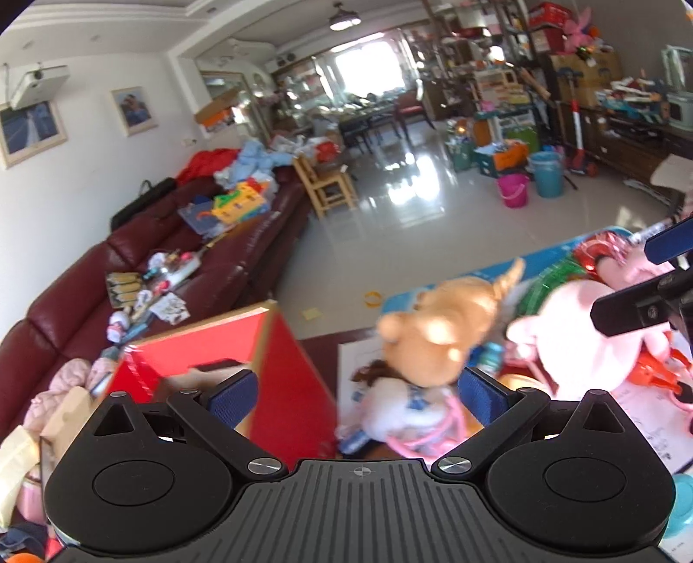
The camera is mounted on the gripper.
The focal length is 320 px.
1. How far from the camera would you say the red box near x=286, y=368 is?
About 1.0 ft.
2. Depth estimate for the tan plush dog near x=446, y=321, please.
The tan plush dog near x=446, y=321 sits about 1.2 ft away.
3. What's the difference between how far the wooden chair near x=325, y=182 is and how far the pink plush near x=576, y=338 is from the camera?
About 7.7 ft.
4. how far away is the dark red sofa near x=225, y=280 from the camera in this shot
That's 4.6 ft.
5. the surface at x=157, y=121 or the surface at x=544, y=227 nearer to camera
The surface at x=544, y=227.
